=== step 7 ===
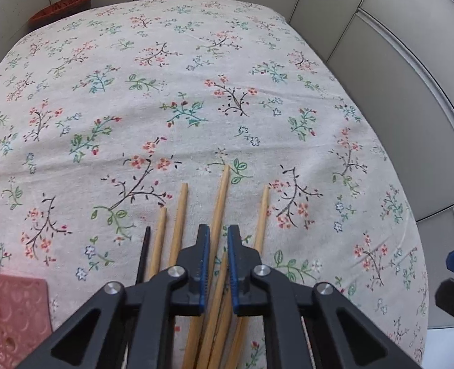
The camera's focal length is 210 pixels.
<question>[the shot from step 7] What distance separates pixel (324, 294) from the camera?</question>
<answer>Approximately 2.5 inches.</answer>
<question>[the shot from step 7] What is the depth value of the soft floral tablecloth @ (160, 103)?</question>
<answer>Close to 6.6 inches.</answer>
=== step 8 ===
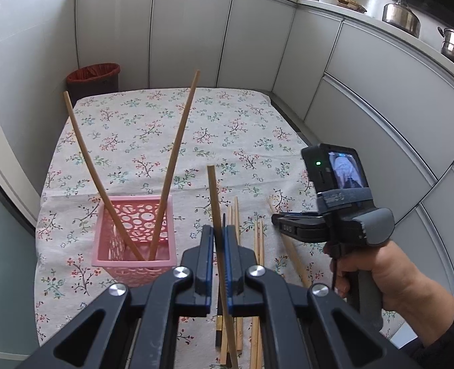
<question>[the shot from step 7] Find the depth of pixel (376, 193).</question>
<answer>Looks like 7.0 inches.</answer>
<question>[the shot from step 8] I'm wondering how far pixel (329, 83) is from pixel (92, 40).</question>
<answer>That's roughly 46.8 inches.</answer>
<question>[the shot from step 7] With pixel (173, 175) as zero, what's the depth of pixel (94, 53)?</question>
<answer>The gap is 1.3 inches.</answer>
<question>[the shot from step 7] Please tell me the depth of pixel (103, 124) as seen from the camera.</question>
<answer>I'd estimate 5.9 inches.</answer>
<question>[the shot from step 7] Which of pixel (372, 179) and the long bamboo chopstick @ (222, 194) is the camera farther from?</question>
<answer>That's pixel (372, 179).</answer>
